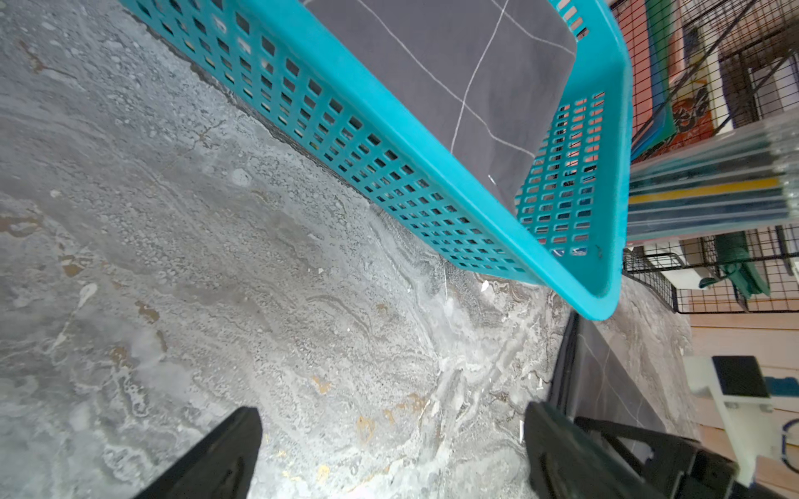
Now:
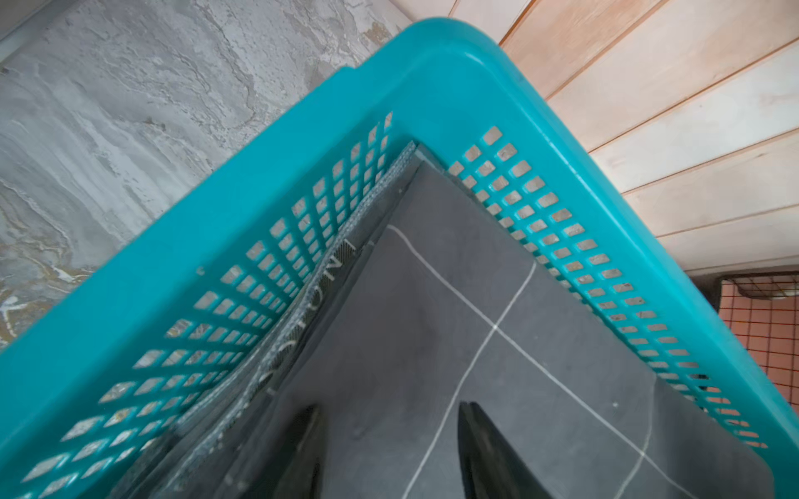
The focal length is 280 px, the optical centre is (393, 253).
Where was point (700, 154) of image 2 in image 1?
out of view
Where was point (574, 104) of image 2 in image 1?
out of view
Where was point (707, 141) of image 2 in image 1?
out of view
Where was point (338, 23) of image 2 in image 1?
out of view
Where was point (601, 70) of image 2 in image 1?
out of view
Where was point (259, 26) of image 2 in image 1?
out of view
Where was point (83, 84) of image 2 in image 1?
out of view
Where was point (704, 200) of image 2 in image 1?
out of view
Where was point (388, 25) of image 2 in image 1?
out of view
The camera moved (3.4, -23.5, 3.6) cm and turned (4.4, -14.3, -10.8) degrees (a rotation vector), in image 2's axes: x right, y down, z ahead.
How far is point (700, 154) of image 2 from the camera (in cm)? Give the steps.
In image 1: out of view, so can't triangulate
Depth by eye ≈ 24.0 cm
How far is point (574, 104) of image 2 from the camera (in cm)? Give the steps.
In image 1: out of view, so can't triangulate
Depth by eye ≈ 25.5 cm
